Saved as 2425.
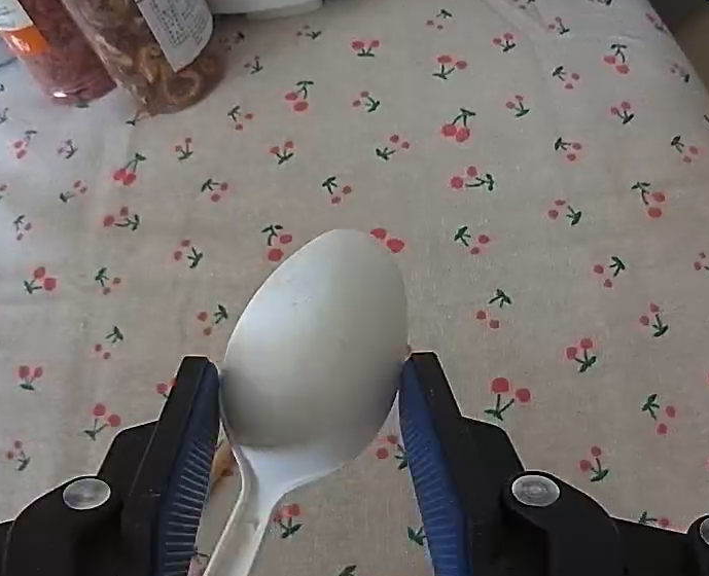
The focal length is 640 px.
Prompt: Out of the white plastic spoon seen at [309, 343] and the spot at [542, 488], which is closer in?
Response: spot at [542, 488]

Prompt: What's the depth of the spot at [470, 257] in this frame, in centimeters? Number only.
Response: 23.3

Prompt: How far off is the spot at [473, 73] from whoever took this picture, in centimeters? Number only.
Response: 27.1

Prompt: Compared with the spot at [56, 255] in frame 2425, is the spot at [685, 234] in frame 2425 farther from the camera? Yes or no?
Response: No.

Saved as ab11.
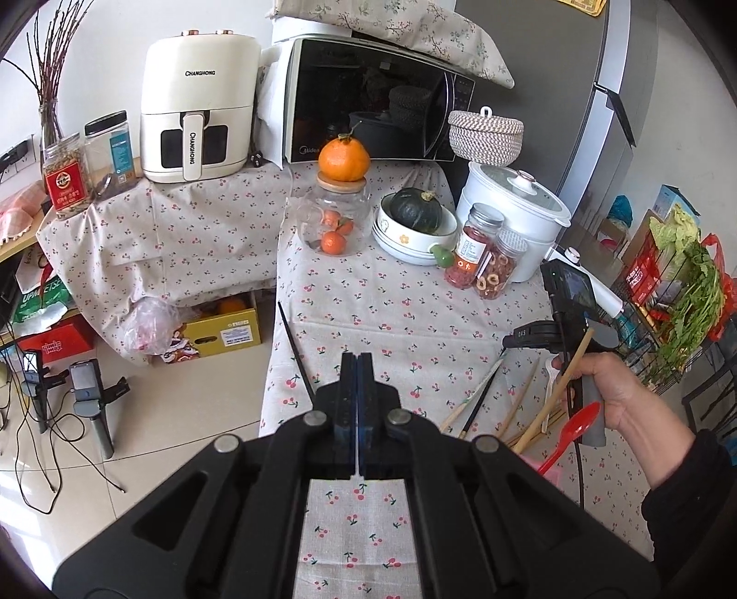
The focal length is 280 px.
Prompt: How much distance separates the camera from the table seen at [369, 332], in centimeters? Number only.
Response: 38.2

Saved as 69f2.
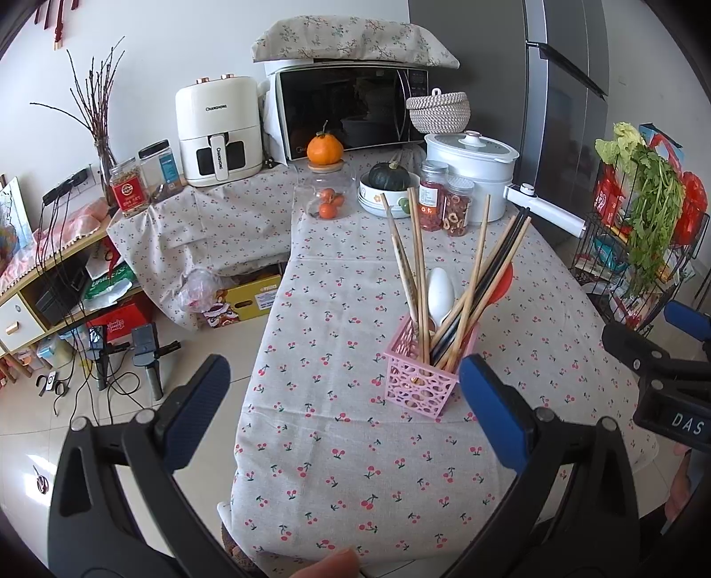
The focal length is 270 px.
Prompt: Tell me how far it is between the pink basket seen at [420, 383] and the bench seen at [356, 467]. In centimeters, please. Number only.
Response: 11.2

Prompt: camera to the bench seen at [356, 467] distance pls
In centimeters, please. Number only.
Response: 23.3

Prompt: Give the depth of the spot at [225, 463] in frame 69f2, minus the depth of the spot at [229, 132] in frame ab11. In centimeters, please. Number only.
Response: 6.7

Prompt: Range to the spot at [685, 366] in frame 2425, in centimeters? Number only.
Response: 20.1

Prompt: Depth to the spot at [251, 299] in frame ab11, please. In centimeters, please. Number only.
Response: 64.6

